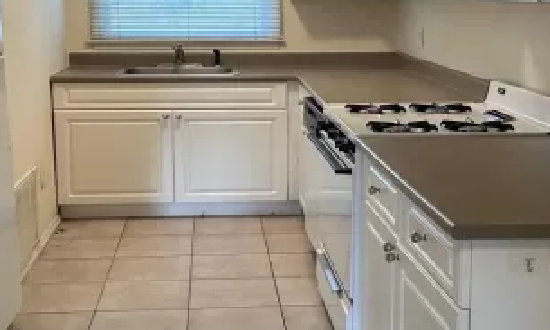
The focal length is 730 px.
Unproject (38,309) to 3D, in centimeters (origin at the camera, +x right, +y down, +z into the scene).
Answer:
(-106, 64, 336)

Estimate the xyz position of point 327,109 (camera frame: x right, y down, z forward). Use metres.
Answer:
(0.22, -0.24, 3.13)

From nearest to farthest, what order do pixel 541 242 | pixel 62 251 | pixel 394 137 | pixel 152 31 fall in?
pixel 541 242
pixel 394 137
pixel 62 251
pixel 152 31

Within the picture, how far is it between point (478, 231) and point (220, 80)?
300 centimetres

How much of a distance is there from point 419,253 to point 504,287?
1.05ft

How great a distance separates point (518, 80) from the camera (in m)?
2.99

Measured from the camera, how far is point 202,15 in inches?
191

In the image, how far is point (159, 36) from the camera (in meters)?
4.85

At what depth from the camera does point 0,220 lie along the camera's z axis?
2869mm

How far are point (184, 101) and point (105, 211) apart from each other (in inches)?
34.6

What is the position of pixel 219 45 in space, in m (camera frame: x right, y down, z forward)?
(-0.38, -0.81, 4.89)

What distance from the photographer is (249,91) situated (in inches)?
175

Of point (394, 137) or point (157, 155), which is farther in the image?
point (157, 155)

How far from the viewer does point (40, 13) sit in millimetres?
4026

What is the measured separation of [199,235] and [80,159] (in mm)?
871

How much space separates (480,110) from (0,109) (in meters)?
1.95

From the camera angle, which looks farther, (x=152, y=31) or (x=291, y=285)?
(x=152, y=31)

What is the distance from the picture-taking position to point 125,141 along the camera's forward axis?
4.46m

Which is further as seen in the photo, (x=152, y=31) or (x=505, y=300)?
(x=152, y=31)

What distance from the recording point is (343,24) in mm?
4914

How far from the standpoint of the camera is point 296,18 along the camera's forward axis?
4.89 metres

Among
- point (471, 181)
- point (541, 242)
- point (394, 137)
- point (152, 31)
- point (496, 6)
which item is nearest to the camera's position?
point (541, 242)

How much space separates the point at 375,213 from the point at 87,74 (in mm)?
2586
